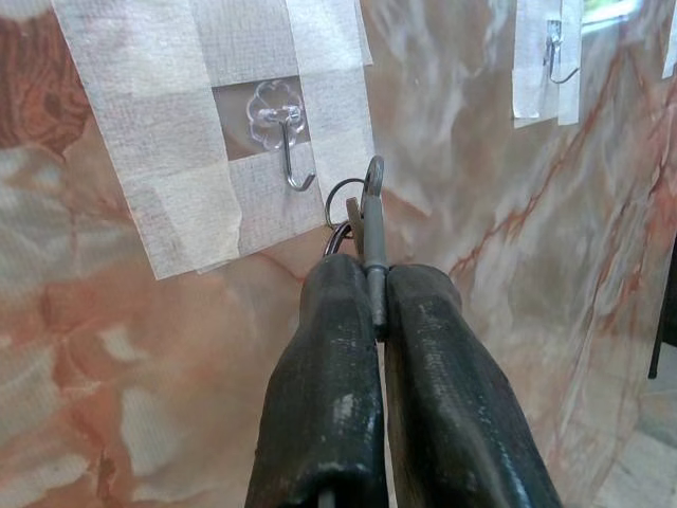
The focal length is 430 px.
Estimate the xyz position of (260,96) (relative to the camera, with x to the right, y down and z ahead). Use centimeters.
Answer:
(-2.7, -5.3, 14.4)

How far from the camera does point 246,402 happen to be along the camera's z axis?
0.171 metres

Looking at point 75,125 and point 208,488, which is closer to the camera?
point 75,125

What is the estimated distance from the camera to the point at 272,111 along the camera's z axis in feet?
0.485

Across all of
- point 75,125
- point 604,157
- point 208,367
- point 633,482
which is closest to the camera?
point 75,125

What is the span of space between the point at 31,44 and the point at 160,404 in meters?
0.112

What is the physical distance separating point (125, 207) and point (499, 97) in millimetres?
203

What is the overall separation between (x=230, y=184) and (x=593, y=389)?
1.791 ft

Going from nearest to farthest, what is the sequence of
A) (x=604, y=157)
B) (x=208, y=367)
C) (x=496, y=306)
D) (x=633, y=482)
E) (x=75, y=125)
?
(x=75, y=125)
(x=208, y=367)
(x=496, y=306)
(x=604, y=157)
(x=633, y=482)

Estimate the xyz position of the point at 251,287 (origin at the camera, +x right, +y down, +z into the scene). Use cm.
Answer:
(-3.3, 1.2, 16.0)

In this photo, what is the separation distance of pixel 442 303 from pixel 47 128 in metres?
0.107

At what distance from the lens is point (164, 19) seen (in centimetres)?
12.0

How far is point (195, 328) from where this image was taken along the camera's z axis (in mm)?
149

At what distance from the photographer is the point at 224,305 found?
15.4 centimetres

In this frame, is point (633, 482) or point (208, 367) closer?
point (208, 367)

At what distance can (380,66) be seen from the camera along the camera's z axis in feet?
0.574

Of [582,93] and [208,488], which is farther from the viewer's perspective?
[582,93]

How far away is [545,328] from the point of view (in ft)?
1.198

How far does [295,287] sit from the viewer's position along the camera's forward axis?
17.3cm

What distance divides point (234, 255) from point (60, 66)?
0.073 meters

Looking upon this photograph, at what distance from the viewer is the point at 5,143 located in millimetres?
105

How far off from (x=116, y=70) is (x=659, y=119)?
0.532 meters

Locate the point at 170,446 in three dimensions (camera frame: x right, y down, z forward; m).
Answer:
(-0.061, 0.069, 0.154)
